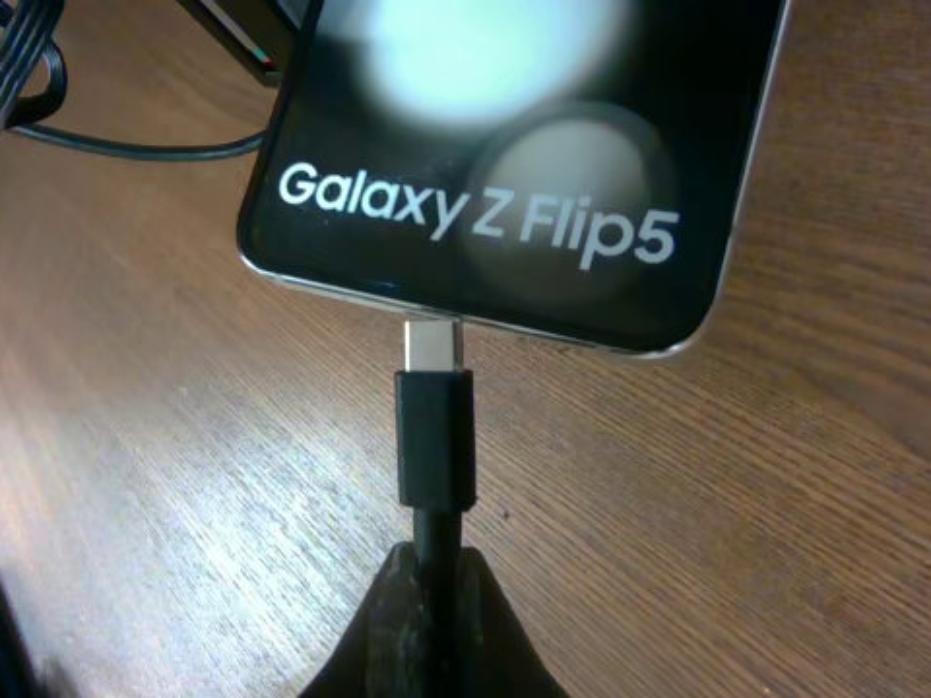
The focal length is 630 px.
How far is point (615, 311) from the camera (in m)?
0.08
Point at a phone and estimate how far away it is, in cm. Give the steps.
Location: (497, 185)
Opposite edges: (279, 93), (744, 184)
Span in the image = √((744 − 279)² + (184 − 93)²) = 474 px
Real span ≈ 7.1 cm
Distance from the camera = focal length × real span / span in the image = 630 × 7.1 / 474 = 9.4 cm
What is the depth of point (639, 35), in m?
0.08
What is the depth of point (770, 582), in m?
0.15
